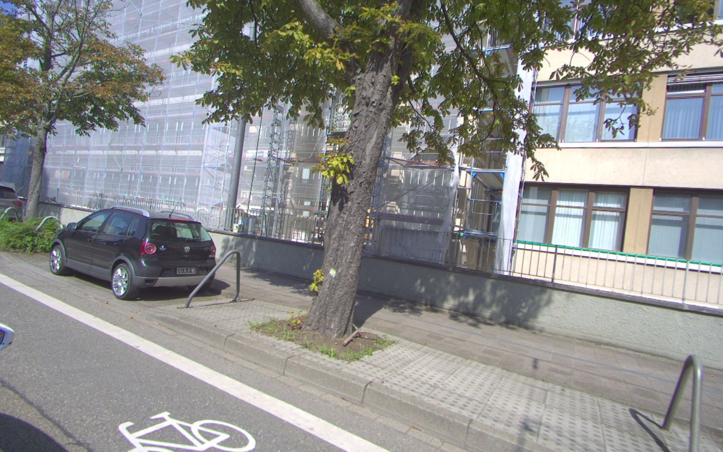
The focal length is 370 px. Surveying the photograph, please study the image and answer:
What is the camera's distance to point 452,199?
1278cm

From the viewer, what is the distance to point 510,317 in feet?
24.9

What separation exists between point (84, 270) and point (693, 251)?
60.1 feet

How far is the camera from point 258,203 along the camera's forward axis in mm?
17565

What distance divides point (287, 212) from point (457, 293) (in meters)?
11.9

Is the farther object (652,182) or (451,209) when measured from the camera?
(652,182)

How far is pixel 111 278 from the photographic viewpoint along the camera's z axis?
6437 mm

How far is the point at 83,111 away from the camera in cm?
1216

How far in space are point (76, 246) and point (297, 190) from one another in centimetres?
1170

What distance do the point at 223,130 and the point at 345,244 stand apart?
16.9m

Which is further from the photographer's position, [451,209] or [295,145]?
[295,145]

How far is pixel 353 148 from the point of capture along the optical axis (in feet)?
15.7

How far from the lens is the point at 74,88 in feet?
32.4

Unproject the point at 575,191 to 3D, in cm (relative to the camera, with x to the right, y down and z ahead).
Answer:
(891, -181, 1555)

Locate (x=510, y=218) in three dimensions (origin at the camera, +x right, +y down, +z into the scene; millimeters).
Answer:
(5347, -606, 13496)

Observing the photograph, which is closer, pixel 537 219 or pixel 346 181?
pixel 346 181

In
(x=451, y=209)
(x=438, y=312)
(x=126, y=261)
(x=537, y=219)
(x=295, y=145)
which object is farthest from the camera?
(x=295, y=145)

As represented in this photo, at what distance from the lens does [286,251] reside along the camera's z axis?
10.7m

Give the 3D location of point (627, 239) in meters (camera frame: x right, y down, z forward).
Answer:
(10.08, 0.14, 14.17)

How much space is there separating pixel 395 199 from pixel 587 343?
27.4 feet

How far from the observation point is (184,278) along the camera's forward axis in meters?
6.65

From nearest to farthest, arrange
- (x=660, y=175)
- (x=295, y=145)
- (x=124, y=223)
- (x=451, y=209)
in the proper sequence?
(x=124, y=223), (x=451, y=209), (x=660, y=175), (x=295, y=145)

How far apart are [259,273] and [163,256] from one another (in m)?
4.25
